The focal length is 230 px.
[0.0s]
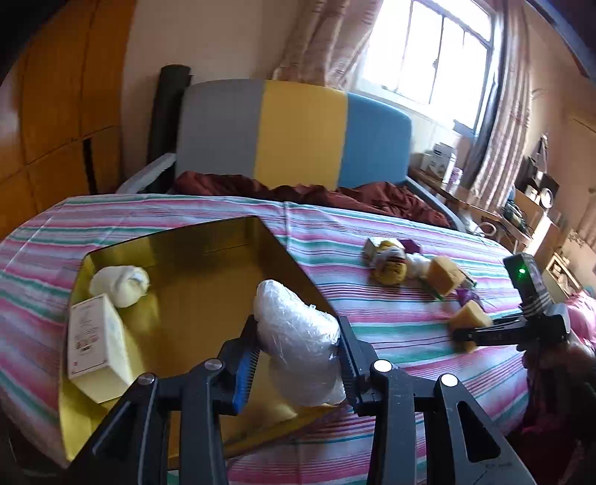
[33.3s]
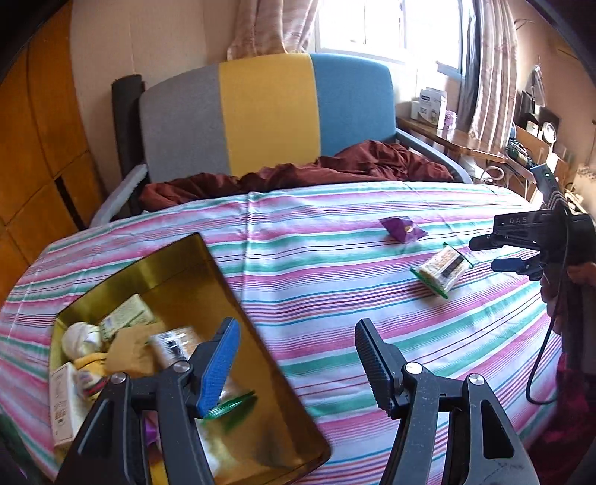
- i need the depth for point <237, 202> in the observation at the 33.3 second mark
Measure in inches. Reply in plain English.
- Roughly 15.9 inches.
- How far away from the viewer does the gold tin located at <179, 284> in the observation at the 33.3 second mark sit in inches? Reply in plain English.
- About 10.9 inches.
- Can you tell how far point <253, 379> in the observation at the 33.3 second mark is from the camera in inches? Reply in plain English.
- That's 7.6 inches.
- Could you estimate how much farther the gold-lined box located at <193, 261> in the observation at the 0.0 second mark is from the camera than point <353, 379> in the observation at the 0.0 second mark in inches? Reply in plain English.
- My estimate is 9.3 inches.
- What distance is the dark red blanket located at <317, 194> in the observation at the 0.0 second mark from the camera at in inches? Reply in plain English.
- Estimated at 20.8 inches.
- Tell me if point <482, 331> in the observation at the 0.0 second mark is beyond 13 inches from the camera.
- No.
